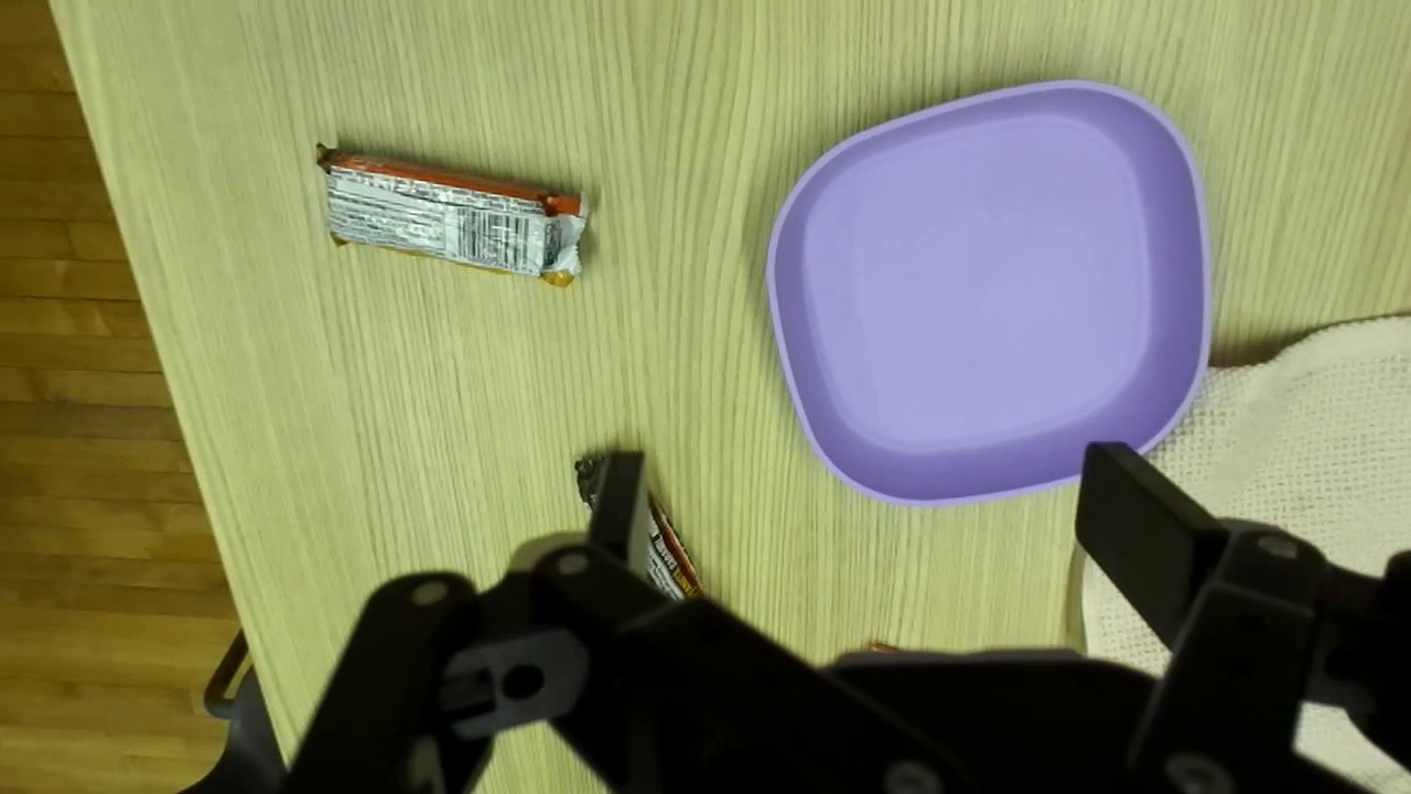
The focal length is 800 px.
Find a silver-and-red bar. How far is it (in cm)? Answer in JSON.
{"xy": [441, 218], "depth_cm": 35.7}
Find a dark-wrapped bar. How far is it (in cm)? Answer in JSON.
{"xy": [676, 558], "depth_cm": 43.8}
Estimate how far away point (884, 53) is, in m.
0.345
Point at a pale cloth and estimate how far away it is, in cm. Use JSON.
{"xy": [1323, 453], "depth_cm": 39.6}
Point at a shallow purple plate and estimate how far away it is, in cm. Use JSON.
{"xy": [977, 292], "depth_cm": 38.0}
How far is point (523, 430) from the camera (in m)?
0.427
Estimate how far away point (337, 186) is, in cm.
35.7
